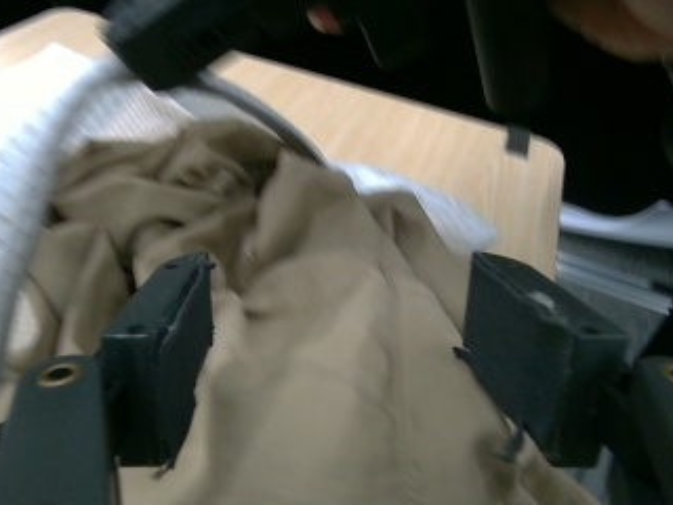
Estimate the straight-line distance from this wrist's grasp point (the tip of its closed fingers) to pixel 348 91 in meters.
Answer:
0.40

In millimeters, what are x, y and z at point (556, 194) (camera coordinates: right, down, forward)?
(188, -50, 406)

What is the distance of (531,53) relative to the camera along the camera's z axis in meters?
0.16

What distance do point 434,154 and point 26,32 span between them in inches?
17.51

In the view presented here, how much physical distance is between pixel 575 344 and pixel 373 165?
34.0 centimetres

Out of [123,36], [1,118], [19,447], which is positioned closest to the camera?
[19,447]

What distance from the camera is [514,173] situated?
41.7 centimetres

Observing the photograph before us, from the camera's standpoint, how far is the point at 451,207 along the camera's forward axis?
0.36 meters

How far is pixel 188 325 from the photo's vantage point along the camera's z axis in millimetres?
79

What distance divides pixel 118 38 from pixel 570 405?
13.3 cm

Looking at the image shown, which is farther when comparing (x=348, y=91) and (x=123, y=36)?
(x=348, y=91)

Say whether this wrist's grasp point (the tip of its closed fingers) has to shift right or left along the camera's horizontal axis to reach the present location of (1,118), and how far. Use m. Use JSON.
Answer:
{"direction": "left", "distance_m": 0.283}

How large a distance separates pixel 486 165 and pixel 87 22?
1.506 ft

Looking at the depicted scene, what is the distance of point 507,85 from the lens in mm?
173

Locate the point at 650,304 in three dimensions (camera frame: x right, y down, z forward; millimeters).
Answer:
(876, 144, 1336)

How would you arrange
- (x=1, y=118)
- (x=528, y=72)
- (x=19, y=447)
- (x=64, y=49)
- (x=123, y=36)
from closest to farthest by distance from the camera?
1. (x=19, y=447)
2. (x=123, y=36)
3. (x=528, y=72)
4. (x=1, y=118)
5. (x=64, y=49)

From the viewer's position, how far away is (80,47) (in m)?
0.45

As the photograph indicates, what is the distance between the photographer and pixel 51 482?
43 mm

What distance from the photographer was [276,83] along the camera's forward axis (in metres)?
0.47

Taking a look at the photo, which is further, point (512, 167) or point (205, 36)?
point (512, 167)

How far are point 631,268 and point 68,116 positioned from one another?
1613 mm

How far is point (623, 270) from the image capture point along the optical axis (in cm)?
141.8

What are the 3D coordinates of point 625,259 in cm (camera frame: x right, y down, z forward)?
(87.5, 2.2, 144.7)

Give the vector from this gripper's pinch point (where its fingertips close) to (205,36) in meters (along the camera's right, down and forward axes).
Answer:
(-0.038, -0.063, 0.013)

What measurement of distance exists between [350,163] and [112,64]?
27.0 cm

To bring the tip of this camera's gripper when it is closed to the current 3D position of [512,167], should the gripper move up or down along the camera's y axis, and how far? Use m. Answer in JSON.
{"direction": "up", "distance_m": 0.079}
